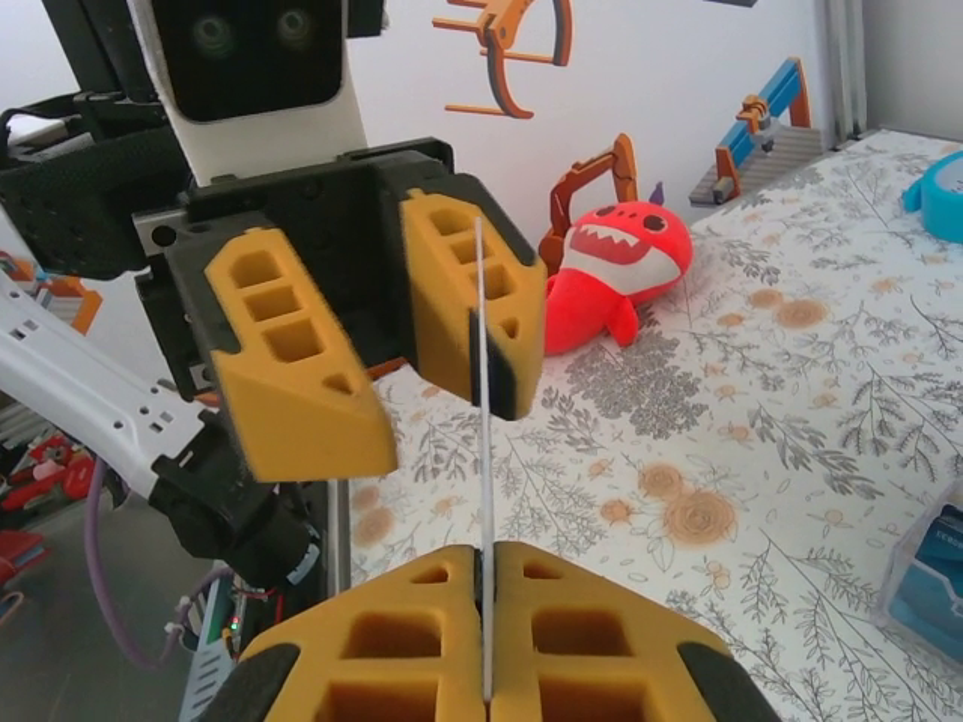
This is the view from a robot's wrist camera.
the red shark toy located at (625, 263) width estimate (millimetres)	94
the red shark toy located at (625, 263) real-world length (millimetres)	180
